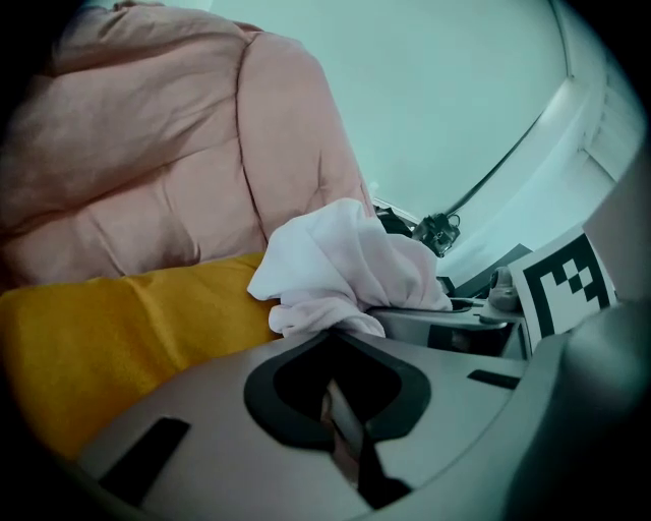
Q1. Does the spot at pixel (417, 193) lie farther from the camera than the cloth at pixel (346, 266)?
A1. yes

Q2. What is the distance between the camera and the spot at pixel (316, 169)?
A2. Looks like 22.5 cm.

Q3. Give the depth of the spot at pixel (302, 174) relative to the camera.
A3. Approximately 22.3 cm.

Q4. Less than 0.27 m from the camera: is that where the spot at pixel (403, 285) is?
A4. yes

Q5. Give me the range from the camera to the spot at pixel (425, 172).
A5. Roughly 69.8 cm.

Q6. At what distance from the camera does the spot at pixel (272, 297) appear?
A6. 12.9 cm, roughly.

